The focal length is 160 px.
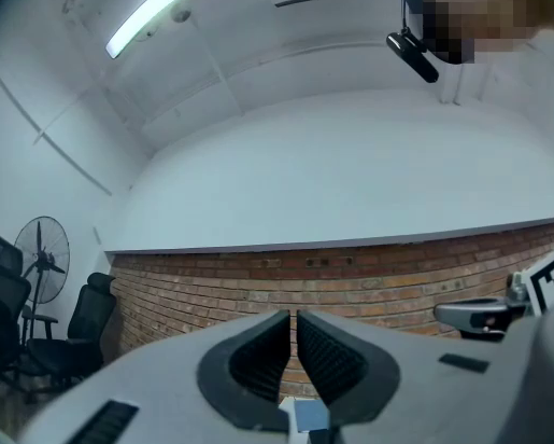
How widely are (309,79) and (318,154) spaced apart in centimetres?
111.7

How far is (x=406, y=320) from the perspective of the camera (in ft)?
1.628

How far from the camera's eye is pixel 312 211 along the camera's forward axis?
76.4cm

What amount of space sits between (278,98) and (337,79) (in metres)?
0.660

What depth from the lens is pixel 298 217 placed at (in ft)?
2.541

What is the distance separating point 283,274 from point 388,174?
0.763 meters

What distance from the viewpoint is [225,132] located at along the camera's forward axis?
1588 millimetres

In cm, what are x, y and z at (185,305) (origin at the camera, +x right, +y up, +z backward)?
(-58.4, -52.0, -89.0)

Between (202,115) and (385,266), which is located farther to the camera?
(202,115)

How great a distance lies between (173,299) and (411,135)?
75.98 inches

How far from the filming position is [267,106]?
1625 mm

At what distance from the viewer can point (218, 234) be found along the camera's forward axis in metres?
0.892

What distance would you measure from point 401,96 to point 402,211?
137.7cm

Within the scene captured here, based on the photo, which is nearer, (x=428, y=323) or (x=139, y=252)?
(x=428, y=323)

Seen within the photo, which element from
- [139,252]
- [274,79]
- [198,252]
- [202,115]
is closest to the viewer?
[198,252]

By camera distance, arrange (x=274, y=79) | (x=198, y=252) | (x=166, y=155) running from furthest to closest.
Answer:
(x=166, y=155) > (x=274, y=79) > (x=198, y=252)

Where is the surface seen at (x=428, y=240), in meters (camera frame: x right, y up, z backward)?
(0.748, -0.089, -0.610)

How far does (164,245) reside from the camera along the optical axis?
1.022 m

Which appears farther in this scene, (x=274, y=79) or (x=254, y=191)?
(x=274, y=79)

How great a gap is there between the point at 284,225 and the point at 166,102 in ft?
7.844

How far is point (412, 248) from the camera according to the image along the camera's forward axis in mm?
629

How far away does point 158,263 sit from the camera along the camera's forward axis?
45.74 inches

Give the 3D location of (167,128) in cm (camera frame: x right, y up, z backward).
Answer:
(-157.4, 132.4, -192.1)
